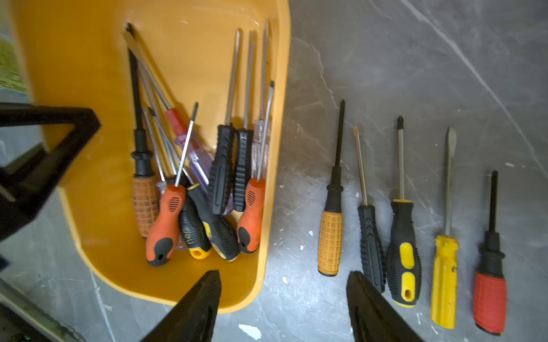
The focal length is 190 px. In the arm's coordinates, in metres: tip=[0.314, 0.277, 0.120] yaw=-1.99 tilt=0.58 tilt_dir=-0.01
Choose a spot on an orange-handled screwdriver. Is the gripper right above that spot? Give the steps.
Orange-handled screwdriver: at (250, 218)
Spot straight below the gripper: (305, 230)
Gap right in the image ~ -0.042 m
Gap up in the image ~ 0.018 m
Image right, in the arm's axes = (cos(yaw), sin(yaw)) = (cos(-1.99), sin(-1.99)) = (-0.407, -0.913)
Image up, in the arm's axes = (-sin(yaw), cos(yaw)) = (0.913, -0.407)
Move = gap right * image right + gap up * image up = -0.042 * (-0.407, -0.913) + 0.018 * (0.913, -0.407) = (0.034, 0.031) m
Goal = tip + move = (0.314, 0.277) + (0.034, 0.031) = (0.348, 0.308) m
Length of the move = sqrt(0.034**2 + 0.031**2) = 0.046 m
Lined up (within 0.02 m)? 0.046 >= 0.02, so no
